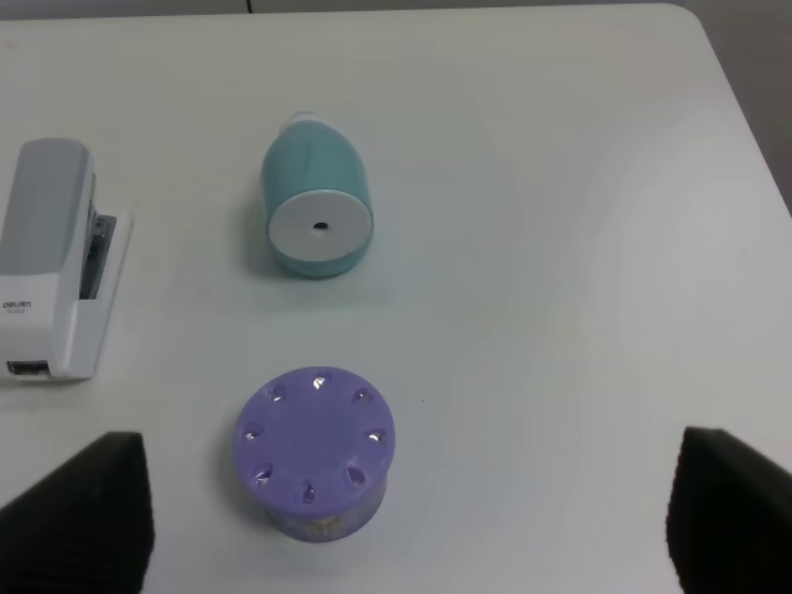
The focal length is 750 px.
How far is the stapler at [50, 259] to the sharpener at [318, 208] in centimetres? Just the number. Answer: 14.6
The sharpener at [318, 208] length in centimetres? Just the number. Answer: 10.0
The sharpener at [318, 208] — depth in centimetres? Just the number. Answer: 41.5
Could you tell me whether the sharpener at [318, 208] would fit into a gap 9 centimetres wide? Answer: Yes.
